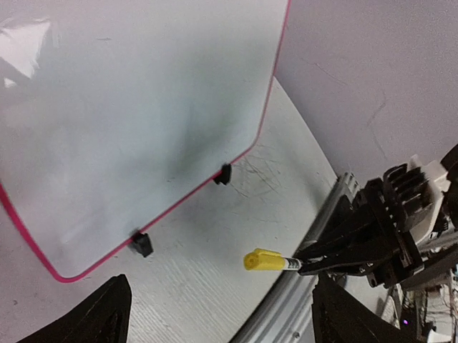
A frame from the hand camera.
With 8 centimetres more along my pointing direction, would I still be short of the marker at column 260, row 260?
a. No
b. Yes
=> a.
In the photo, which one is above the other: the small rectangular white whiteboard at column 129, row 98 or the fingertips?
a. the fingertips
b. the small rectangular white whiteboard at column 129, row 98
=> b.
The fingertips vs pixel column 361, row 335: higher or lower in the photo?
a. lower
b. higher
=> b.
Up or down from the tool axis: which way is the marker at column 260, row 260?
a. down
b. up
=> a.
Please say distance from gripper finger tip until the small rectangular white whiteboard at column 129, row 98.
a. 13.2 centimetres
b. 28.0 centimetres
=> a.
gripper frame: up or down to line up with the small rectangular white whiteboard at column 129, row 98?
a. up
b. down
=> a.
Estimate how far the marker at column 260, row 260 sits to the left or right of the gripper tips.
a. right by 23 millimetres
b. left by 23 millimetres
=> a.
